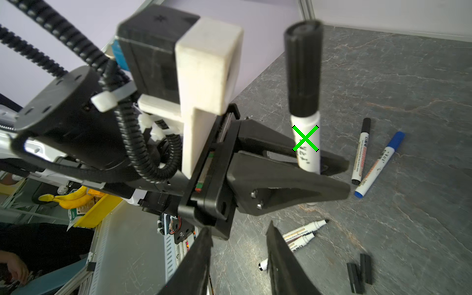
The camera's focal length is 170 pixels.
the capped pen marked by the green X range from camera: 87 mm
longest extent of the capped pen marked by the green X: 76 mm
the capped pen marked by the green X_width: 13 mm
